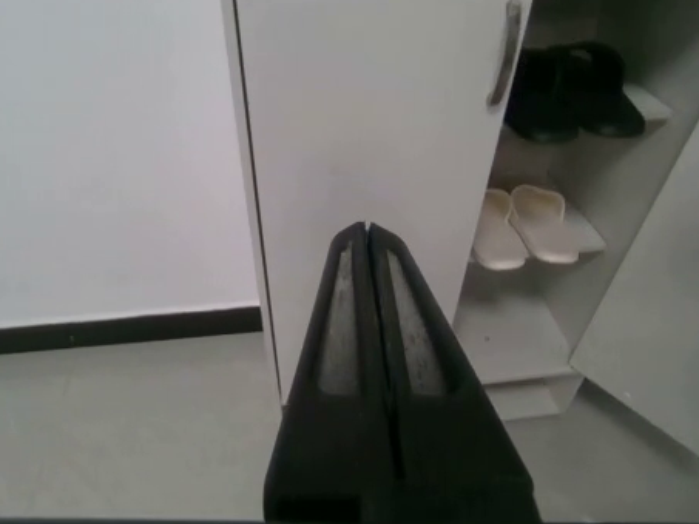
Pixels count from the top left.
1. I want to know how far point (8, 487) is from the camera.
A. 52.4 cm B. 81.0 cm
B
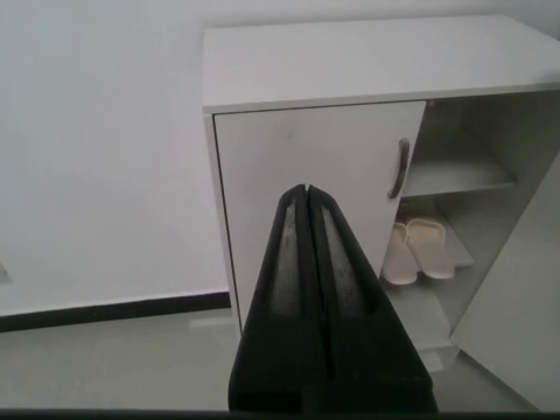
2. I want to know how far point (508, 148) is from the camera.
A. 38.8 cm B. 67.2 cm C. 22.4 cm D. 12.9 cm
B
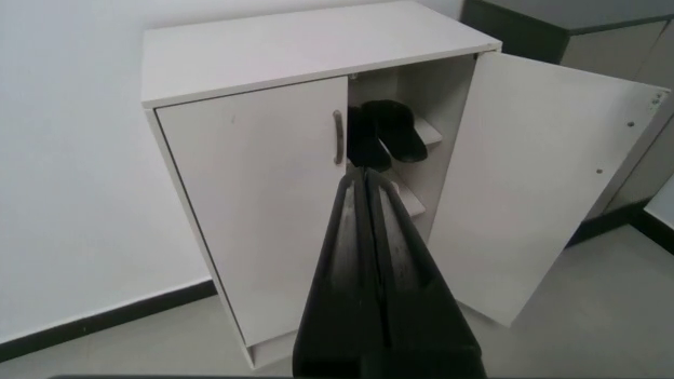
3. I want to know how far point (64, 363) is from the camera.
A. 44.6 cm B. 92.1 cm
B
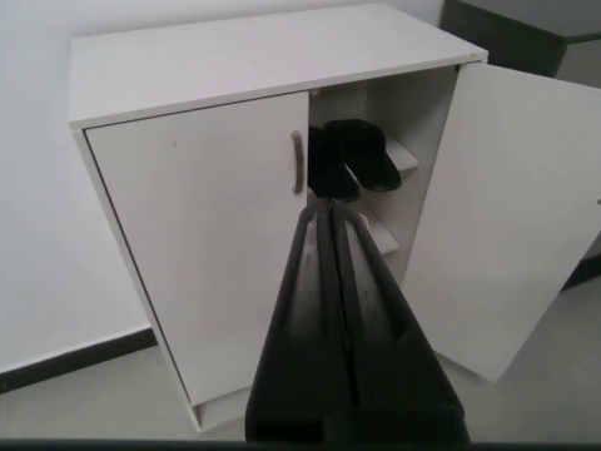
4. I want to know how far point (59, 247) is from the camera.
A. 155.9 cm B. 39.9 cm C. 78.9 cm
C
